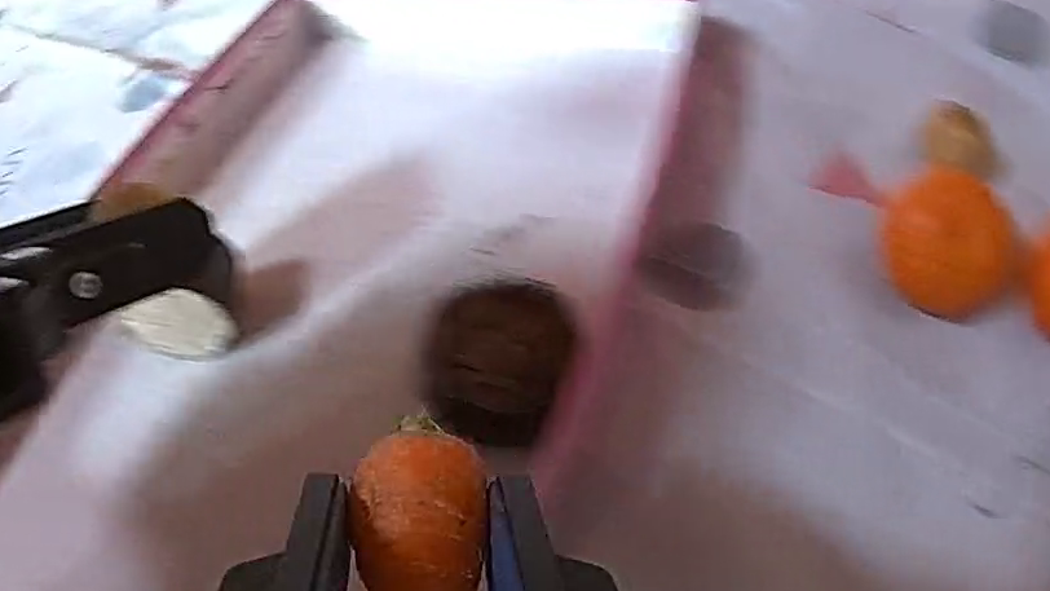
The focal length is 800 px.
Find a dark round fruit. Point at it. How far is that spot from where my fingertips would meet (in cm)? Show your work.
Where the fingertips would meet: at (421, 503), depth ≈ 12.9 cm
Dark round fruit: at (499, 352), depth ≈ 18.8 cm
Forward = object depth − fingertip depth = 18.8 − 12.9 = 5.9 cm
Right of the fingertips ≈ 1.9 cm
Down from the fingertips ≈ -2.0 cm
Distance = √(forward² + right² + down²) = √(5.9² + 1.9² + (-2.0)²) = 6.5 cm
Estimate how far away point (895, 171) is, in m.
0.227
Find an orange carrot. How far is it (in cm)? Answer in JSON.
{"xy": [420, 486], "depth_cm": 11.3}
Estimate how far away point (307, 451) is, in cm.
21.1
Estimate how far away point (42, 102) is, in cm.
41.7
